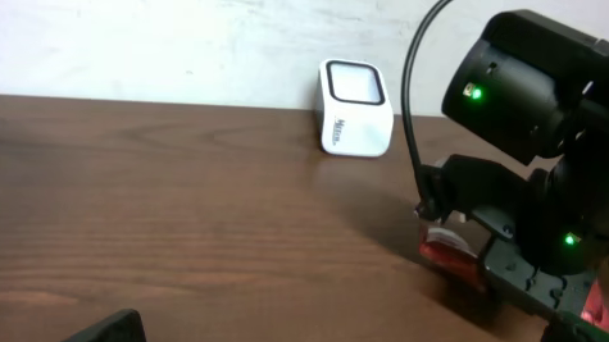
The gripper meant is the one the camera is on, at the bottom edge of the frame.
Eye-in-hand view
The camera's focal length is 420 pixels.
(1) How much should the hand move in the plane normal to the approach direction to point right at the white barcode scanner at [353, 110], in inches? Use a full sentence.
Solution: Aligning the claw with the white barcode scanner at [353, 110] in the tool frame takes 0.6 inches right and 2.5 inches down.
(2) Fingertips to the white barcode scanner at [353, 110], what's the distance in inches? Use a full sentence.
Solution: Distance from the claw tips to the white barcode scanner at [353, 110] is estimated at 16.6 inches.
